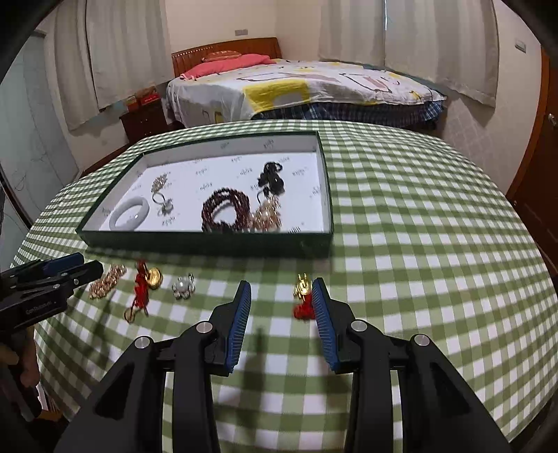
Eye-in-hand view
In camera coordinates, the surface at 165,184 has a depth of 293 mm.
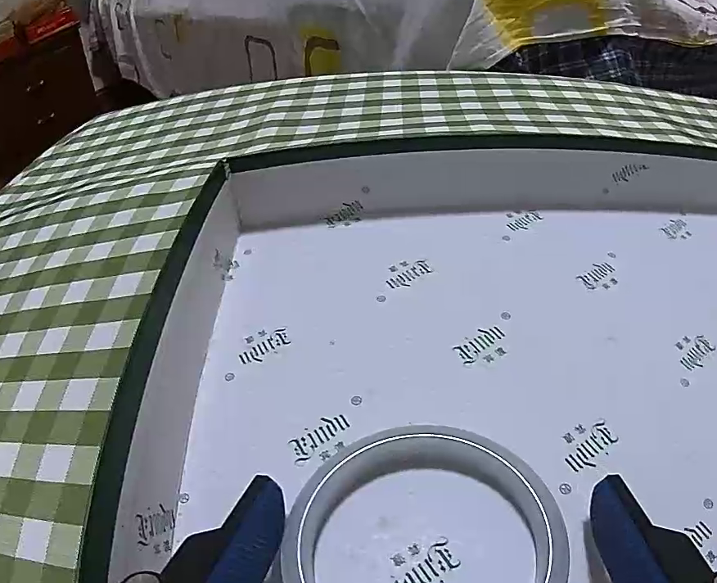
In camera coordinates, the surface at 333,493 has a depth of 125 mm.
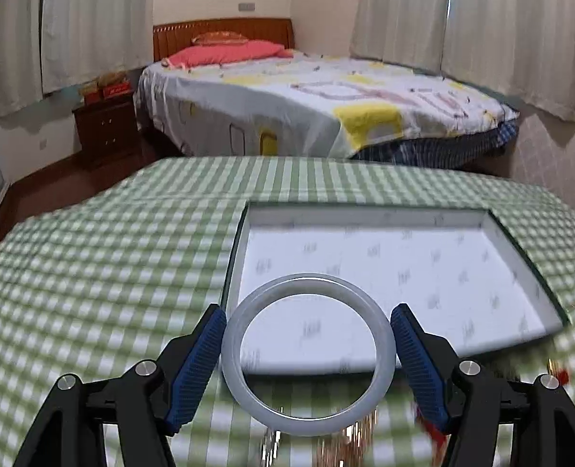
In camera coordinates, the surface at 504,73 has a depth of 1117 mm.
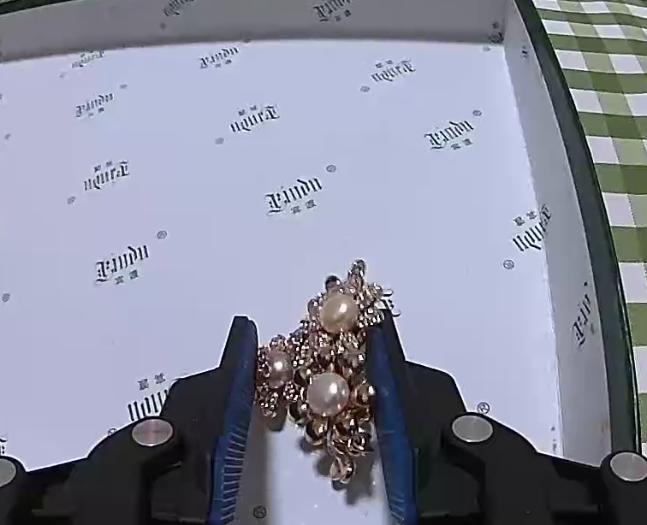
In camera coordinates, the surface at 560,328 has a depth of 129 mm.
